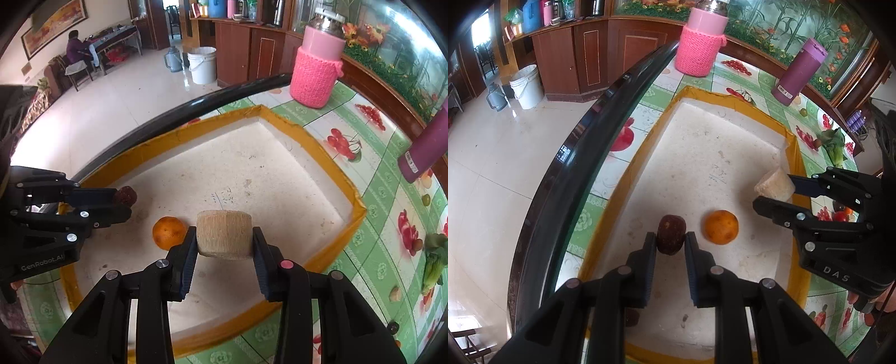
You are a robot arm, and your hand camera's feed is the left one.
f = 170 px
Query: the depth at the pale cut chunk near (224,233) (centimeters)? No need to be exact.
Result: 10
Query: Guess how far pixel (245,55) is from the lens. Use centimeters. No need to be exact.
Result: 101
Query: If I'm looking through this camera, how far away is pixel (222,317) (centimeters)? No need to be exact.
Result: 12
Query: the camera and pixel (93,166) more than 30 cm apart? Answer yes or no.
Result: no
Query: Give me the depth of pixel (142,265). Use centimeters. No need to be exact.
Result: 15
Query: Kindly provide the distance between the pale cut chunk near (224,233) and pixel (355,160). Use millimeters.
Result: 238
